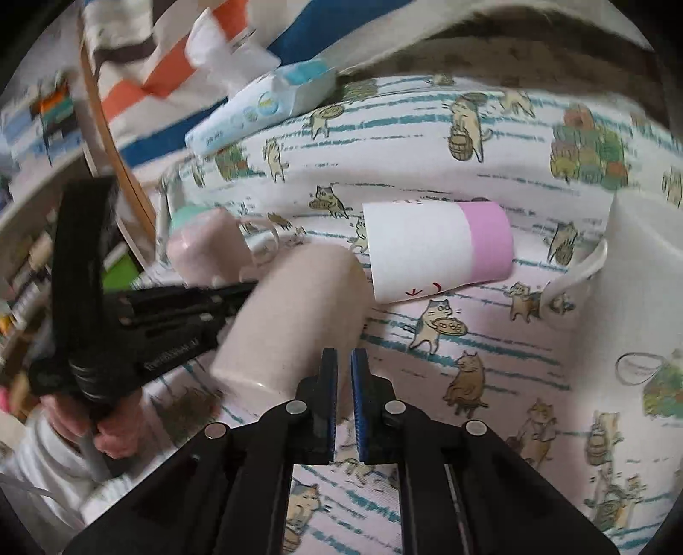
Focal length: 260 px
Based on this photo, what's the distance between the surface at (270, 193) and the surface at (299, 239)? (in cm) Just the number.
7.2
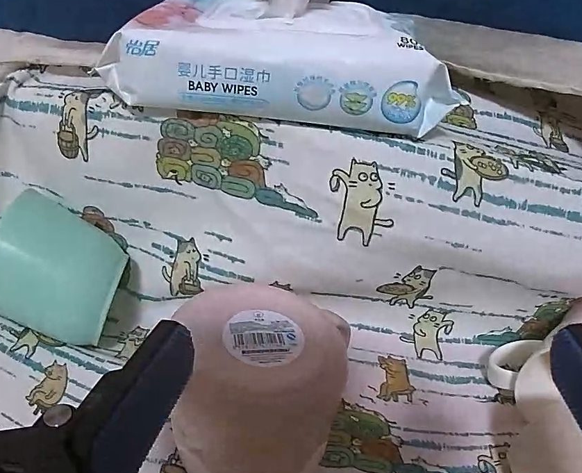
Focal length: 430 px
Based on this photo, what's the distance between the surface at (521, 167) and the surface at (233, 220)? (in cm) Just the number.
19.4
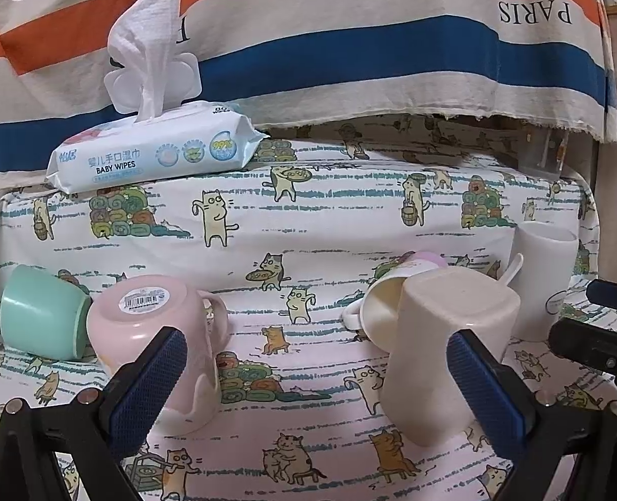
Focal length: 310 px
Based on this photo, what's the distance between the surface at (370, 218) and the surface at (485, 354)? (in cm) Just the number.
22.2
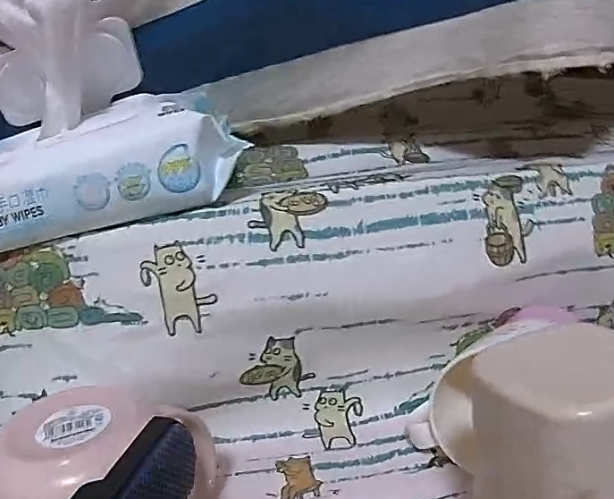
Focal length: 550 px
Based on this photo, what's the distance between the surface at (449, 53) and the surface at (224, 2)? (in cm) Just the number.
15.7
